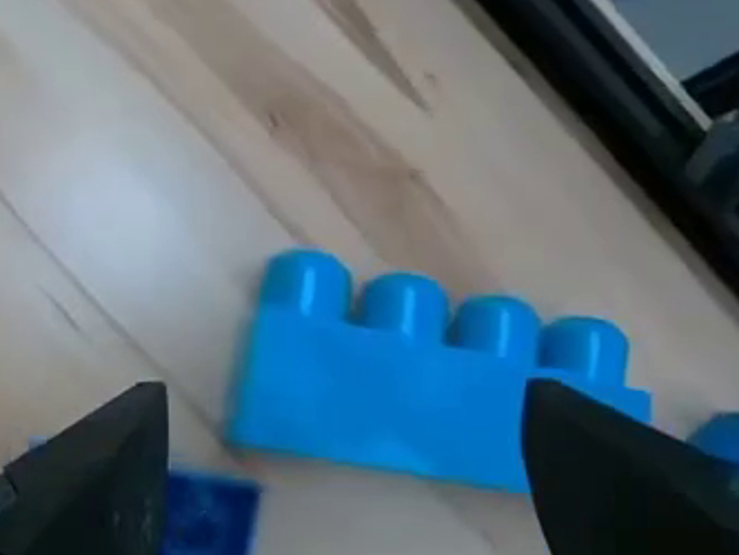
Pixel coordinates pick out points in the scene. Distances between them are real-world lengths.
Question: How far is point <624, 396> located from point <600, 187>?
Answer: 3 inches

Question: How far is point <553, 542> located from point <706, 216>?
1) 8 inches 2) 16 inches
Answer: 1) 8 inches

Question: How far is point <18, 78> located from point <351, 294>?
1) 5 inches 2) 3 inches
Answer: 1) 5 inches

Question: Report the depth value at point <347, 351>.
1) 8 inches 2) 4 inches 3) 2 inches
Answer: 1) 8 inches

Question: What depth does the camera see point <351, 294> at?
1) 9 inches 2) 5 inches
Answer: 1) 9 inches

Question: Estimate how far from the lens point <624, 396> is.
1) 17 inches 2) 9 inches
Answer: 2) 9 inches

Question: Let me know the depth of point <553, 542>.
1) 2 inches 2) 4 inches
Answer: 2) 4 inches

